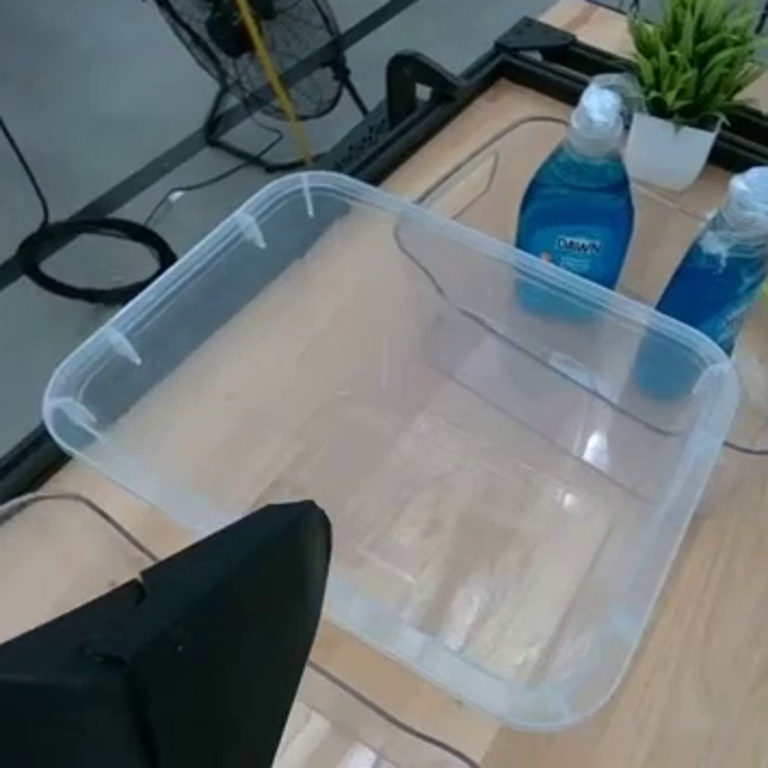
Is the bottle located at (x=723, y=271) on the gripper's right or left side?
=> Hmm, right.
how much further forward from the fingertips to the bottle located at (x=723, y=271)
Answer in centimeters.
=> 28cm from the fingertips.
